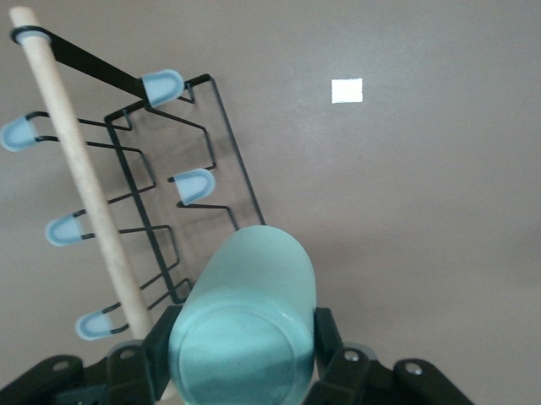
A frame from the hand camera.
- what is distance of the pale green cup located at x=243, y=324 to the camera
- 120 mm.
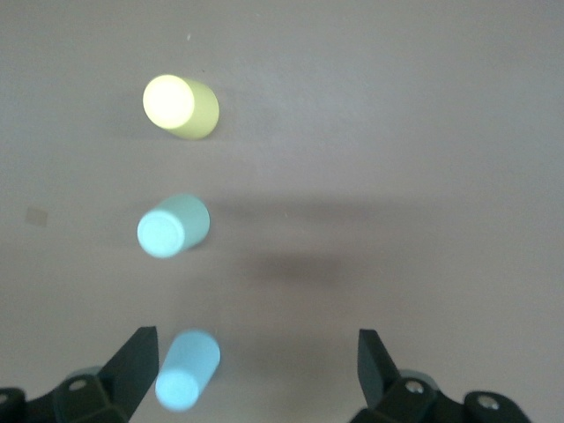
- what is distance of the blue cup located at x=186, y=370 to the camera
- 423 mm.
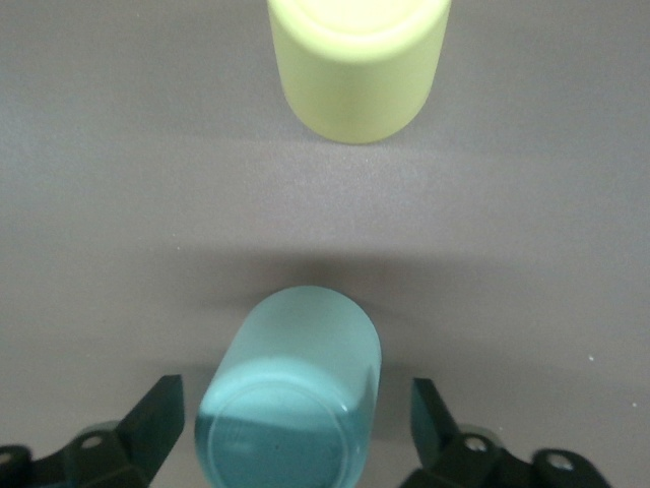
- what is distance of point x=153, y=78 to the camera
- 199 mm.
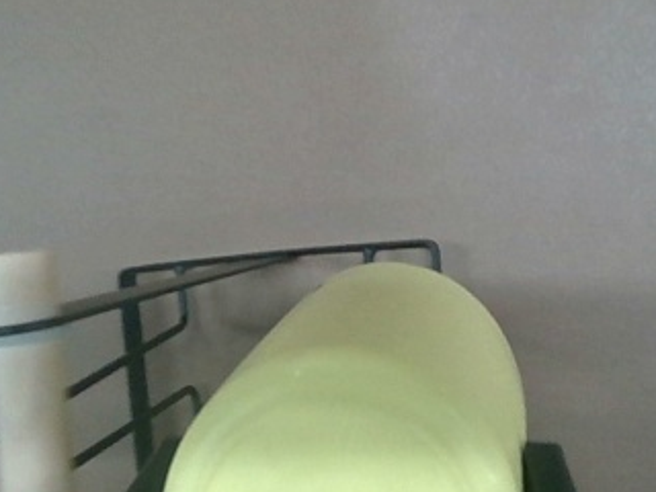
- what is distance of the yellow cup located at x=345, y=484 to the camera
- 127 mm.
